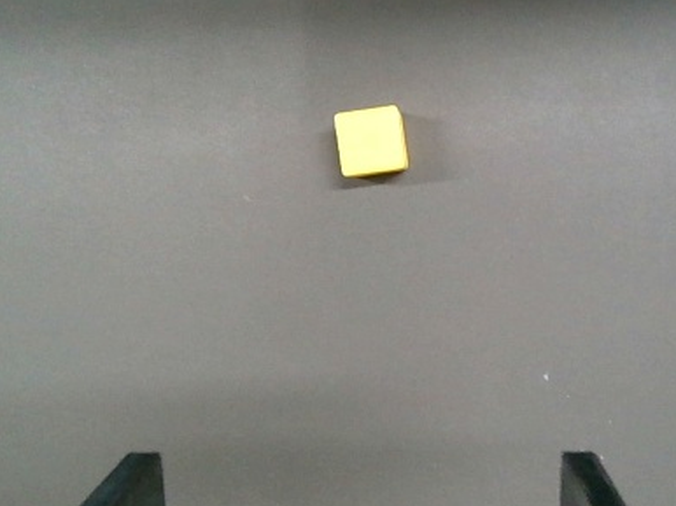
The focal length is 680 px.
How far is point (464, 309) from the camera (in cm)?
58.1
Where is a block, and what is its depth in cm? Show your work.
Position in the image: (372, 133)
Edges: (339, 146), (405, 137)
Size in the image = √((405 - 339)² + (146 - 137)²) = 67 px
True size ≈ 5.2 cm
Depth = focal length × true size / size in the image = 680 × 5.2 / 67 = 52.8 cm
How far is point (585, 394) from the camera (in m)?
0.578
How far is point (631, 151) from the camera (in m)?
0.561
